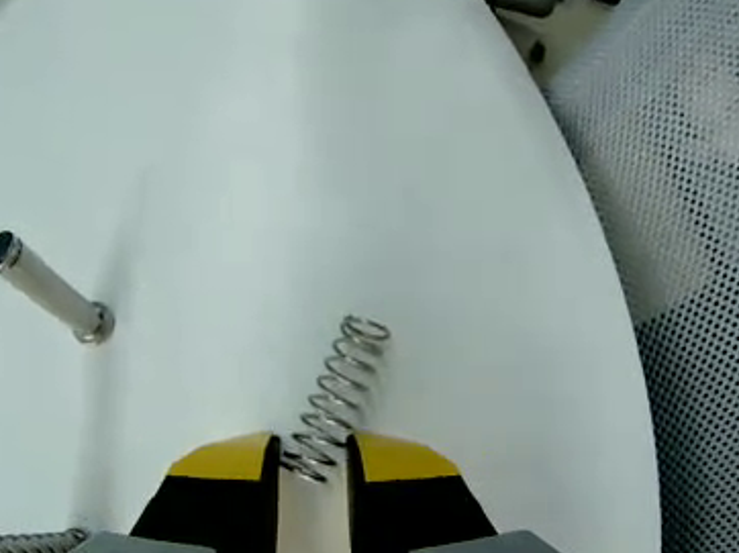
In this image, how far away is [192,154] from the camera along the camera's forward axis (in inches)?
6.64

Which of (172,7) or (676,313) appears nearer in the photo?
(676,313)

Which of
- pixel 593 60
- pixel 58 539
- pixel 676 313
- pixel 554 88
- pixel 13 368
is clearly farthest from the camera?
pixel 554 88

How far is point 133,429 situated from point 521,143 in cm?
19.5

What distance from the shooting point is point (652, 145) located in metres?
0.165

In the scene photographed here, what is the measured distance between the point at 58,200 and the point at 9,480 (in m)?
0.122

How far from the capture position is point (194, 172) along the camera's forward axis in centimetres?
16.5

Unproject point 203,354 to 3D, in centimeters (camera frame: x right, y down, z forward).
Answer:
(-5.4, 2.6, 13.3)

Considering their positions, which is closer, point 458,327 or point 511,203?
point 458,327

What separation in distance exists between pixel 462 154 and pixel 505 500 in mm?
136

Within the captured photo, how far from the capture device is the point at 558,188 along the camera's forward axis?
0.578 feet

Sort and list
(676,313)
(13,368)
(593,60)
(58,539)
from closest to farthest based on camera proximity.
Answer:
(58,539) < (13,368) < (676,313) < (593,60)

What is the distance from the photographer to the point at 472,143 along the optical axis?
182mm

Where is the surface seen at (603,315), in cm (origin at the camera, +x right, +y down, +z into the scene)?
(9.2, 1.6, 15.1)

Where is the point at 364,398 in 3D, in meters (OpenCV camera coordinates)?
(-0.001, 0.038, 0.132)

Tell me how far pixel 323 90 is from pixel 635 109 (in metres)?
0.153

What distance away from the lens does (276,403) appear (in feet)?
0.422

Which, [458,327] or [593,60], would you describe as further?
[593,60]

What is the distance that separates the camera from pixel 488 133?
0.613ft

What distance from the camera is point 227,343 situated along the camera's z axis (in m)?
0.135

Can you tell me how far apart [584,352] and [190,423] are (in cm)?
13.7

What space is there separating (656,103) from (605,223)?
65 millimetres

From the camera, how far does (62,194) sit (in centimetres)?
15.5
